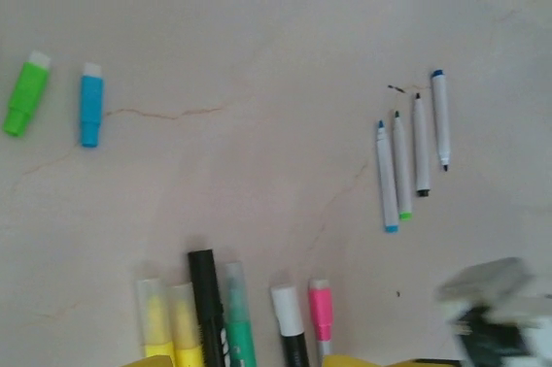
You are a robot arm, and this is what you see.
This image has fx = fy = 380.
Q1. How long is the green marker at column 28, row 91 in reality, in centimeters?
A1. 4.3 cm

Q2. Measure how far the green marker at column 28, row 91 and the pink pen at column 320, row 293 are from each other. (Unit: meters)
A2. 0.202 m

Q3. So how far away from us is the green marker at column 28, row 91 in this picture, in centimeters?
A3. 18.1 cm

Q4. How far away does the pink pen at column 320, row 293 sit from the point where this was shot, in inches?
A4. 10.0 in

